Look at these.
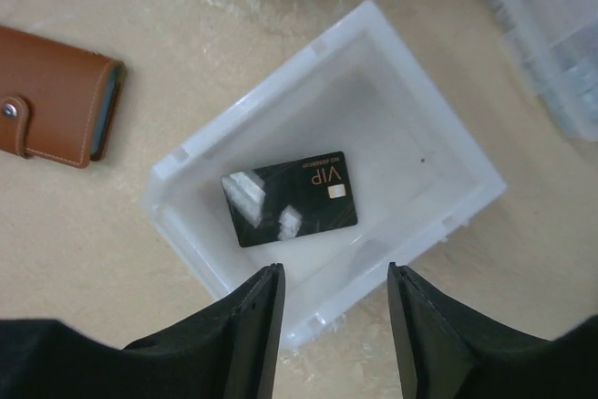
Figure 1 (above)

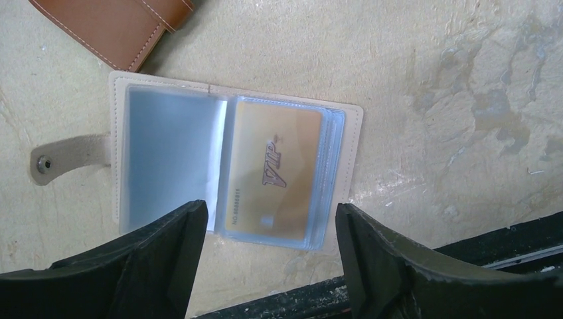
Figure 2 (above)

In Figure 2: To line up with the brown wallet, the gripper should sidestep left.
